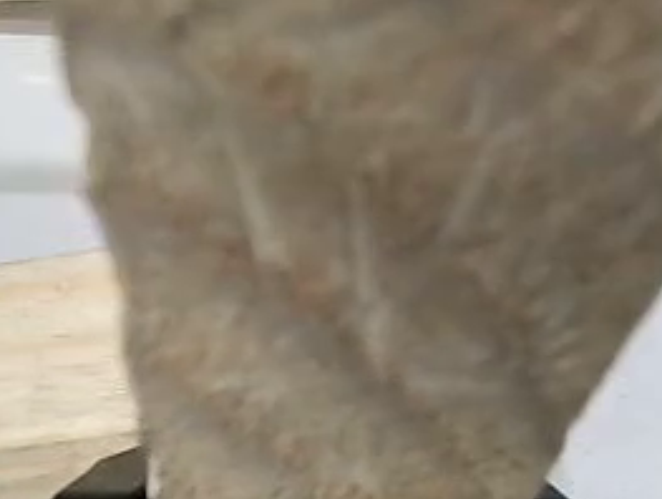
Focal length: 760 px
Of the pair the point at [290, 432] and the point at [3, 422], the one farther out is the point at [3, 422].
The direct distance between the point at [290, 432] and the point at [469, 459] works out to 1.3 cm.
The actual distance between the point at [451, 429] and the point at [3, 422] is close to 9.4 cm.
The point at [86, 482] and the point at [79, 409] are 5.2 cm apart.
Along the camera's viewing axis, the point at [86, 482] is 7.3 cm out.
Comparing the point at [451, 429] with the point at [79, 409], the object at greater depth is the point at [79, 409].
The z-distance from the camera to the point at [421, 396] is 5.2 cm.
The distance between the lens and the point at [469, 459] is 5.4 cm.
